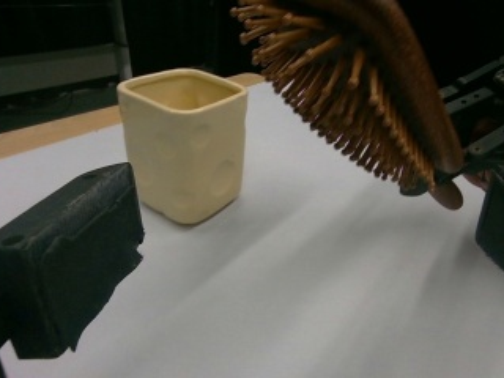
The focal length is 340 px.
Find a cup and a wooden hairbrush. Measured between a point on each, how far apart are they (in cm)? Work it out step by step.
Cup: at (181, 188), depth ≈ 26.8 cm
Wooden hairbrush: at (339, 54), depth ≈ 13.2 cm
Difference across the image ≈ 11.4 cm
Depth difference = 26.8 - 13.2 = 13.6 cm
Distance = √(difference across the image² + depth difference²) = √(11.4² + 13.6²) = 17.7 cm
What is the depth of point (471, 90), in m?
0.243
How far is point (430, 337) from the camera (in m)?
0.239
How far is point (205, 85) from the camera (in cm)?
30.7
